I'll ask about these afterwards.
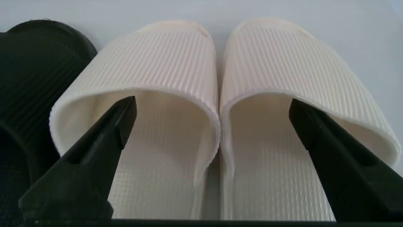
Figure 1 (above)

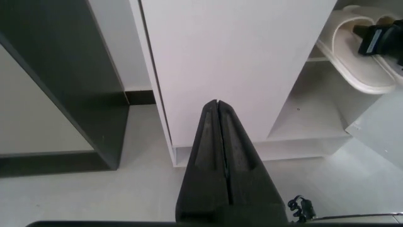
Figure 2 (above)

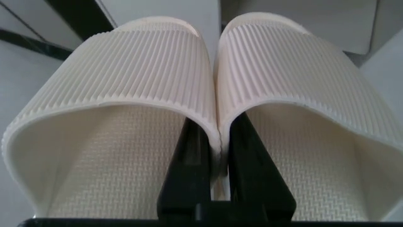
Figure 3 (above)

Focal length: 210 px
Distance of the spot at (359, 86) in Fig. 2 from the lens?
Roughly 319 millimeters.
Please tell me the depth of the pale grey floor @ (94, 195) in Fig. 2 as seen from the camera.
Roughly 570 millimeters.
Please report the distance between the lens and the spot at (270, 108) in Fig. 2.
Roughly 426 millimeters.
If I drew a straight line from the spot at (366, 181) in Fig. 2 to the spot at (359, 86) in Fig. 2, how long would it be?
Roughly 451 millimeters.
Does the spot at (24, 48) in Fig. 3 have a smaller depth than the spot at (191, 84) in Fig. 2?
No.
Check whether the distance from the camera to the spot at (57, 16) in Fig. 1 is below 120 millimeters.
No.
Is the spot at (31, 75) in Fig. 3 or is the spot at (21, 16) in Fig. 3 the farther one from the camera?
The spot at (31, 75) in Fig. 3.
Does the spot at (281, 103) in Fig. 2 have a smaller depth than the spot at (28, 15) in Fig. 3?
Yes.
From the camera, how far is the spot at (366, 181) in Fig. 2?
Roughly 607 millimeters.
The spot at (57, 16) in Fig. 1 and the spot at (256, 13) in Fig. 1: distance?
Roughly 228 millimeters.
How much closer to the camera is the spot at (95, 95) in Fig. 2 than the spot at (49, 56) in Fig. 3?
118 millimeters.
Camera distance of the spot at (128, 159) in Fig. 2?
Roughly 637 millimeters.
